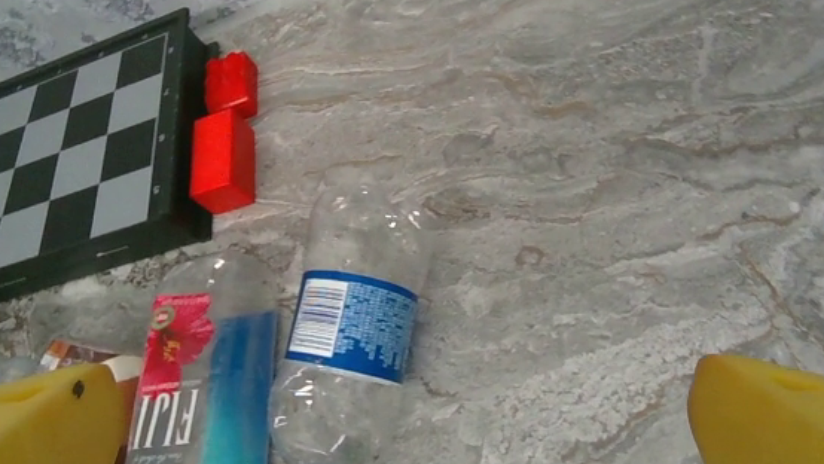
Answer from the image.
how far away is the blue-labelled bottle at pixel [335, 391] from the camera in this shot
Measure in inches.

9.6 inches

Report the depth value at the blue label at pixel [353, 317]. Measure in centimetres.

25.4 centimetres

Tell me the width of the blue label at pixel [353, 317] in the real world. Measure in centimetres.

5.4 centimetres

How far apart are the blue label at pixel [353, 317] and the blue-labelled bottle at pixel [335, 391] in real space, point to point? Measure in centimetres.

3.1 centimetres

